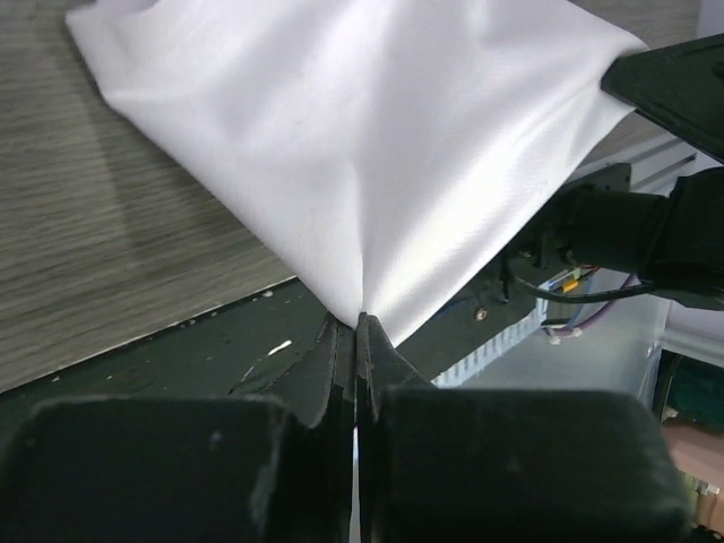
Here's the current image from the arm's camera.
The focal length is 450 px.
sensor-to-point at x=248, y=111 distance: 6.3 inches.
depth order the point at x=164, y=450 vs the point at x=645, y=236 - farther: The point at x=645, y=236.
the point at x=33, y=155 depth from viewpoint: 5.6 inches.
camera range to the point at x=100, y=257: 6.4 inches.
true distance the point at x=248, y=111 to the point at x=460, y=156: 3.1 inches.
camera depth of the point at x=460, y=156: 6.2 inches.
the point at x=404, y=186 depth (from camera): 6.1 inches.
